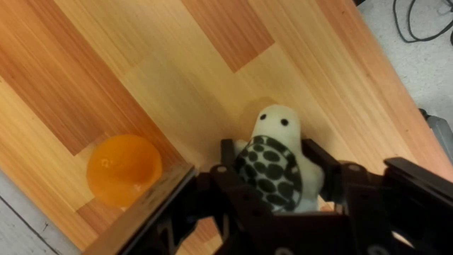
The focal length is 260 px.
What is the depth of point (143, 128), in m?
0.188
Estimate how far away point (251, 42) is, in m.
0.170
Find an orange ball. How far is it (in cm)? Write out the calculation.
Position in the image: (121, 170)
Edges: (93, 194), (149, 142)
Apparent span = sqrt((149 - 93)^2 + (194 - 142)^2) = 76 px
Physical span: about 4.5 cm
Distance from the camera = focal length * physical span / apparent span = 260 * 4.5 / 76 = 15.4 cm
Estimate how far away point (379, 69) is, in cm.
16.8
